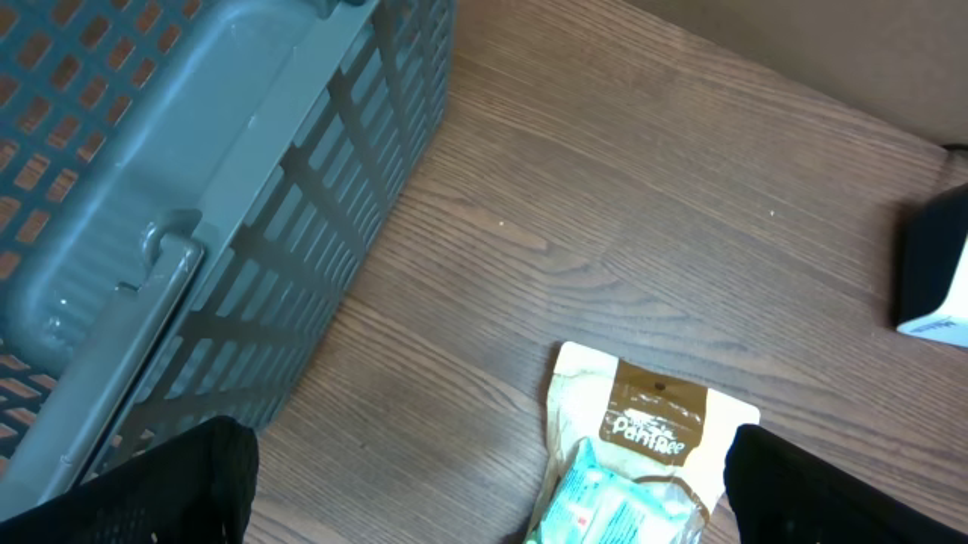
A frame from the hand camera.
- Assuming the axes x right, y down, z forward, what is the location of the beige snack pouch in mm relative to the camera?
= (122, 109, 355)
